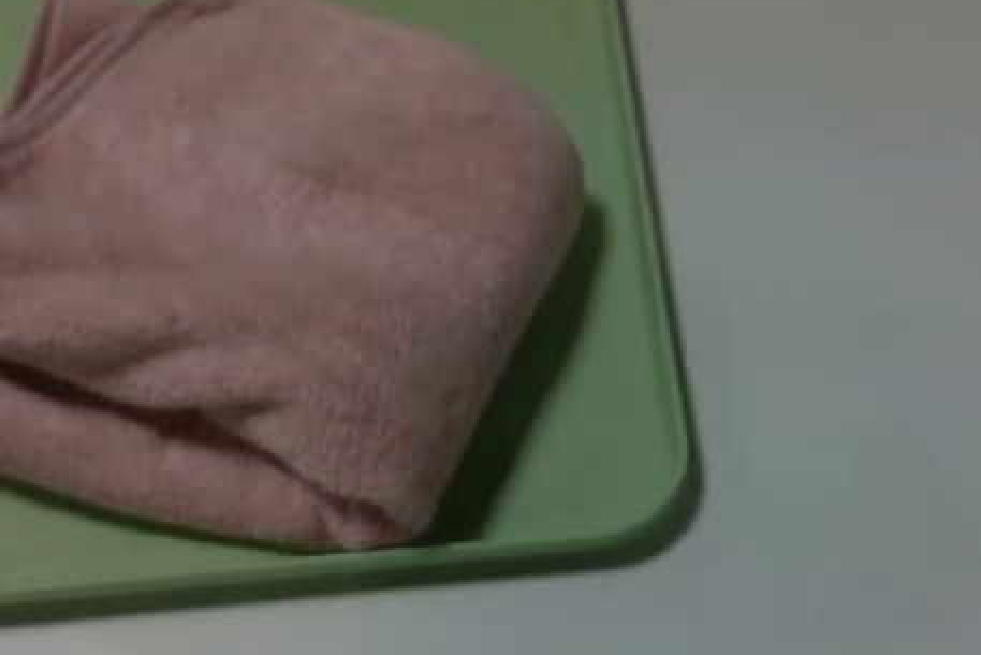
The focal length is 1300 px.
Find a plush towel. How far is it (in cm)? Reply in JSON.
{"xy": [288, 217], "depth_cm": 39.3}
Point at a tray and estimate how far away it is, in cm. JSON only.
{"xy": [574, 479], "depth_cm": 41.8}
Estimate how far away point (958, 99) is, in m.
0.514
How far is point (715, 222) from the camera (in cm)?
47.9
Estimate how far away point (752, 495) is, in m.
0.419
